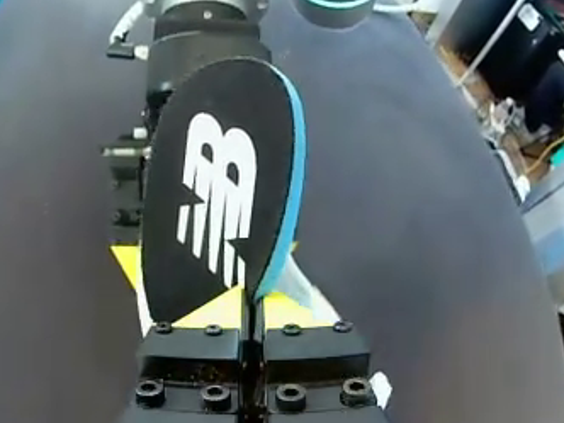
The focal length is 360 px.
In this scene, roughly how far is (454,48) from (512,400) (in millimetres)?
2026

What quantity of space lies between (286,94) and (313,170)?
0.220m

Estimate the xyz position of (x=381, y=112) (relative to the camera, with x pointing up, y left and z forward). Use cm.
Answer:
(10.8, -11.4, 38.7)

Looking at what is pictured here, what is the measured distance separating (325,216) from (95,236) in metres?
0.193

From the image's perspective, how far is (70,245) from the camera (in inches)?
9.79

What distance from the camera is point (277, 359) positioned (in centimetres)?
8.0

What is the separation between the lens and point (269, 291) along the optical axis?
4.53 inches

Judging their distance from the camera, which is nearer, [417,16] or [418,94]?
[418,94]

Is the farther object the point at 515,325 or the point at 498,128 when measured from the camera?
the point at 498,128

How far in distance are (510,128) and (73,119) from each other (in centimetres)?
204.0

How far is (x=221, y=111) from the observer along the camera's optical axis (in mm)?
123

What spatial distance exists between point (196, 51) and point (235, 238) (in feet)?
0.319

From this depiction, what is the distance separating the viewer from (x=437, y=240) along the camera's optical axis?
1.088ft

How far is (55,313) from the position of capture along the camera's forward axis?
22.4 centimetres

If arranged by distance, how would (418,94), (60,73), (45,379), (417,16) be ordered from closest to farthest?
(45,379), (60,73), (418,94), (417,16)

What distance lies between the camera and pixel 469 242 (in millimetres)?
339

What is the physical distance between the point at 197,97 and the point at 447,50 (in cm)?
212.5

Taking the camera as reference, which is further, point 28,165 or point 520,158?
point 520,158

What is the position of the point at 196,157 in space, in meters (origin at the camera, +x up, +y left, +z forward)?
(0.019, 0.031, 0.127)

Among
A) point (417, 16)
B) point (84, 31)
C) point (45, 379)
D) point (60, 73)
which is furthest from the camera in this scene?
point (417, 16)

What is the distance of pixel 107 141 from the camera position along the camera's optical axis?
0.961 ft

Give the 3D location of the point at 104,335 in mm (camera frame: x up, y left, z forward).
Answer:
(-96, 126, 230)

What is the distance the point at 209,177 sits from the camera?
0.124m
